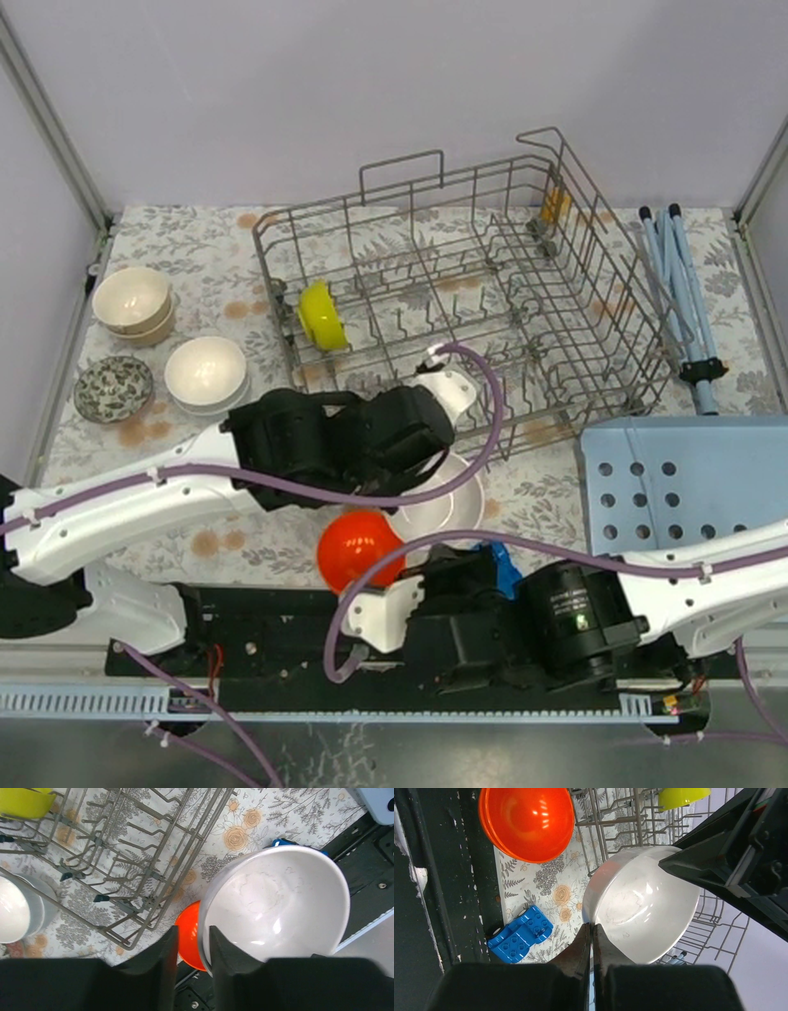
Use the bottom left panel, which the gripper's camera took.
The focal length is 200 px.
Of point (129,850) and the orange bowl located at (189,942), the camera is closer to the orange bowl located at (189,942).
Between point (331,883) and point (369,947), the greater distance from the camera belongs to point (369,947).
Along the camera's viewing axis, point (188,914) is 30.7 cm out.
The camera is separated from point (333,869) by 12.6 cm.
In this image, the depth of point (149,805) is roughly 35.3 cm.
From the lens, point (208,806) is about 33.8 cm away.
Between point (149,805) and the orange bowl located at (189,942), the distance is 24.8 cm.
